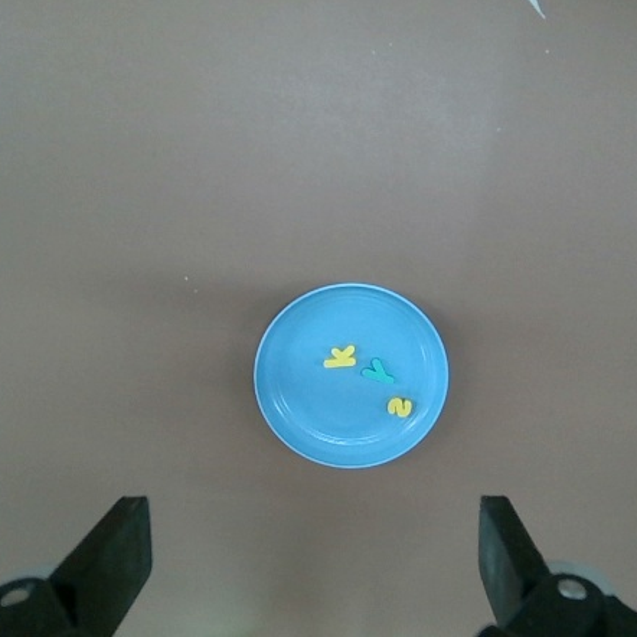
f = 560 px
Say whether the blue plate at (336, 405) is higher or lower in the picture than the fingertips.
In the picture, the blue plate at (336, 405) appears higher than the fingertips.
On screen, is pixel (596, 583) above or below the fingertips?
Pixel (596, 583) appears below the fingertips in the picture.
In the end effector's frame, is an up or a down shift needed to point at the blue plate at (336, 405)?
Shift down.
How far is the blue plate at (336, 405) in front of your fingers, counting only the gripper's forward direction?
Around 42 cm forward.
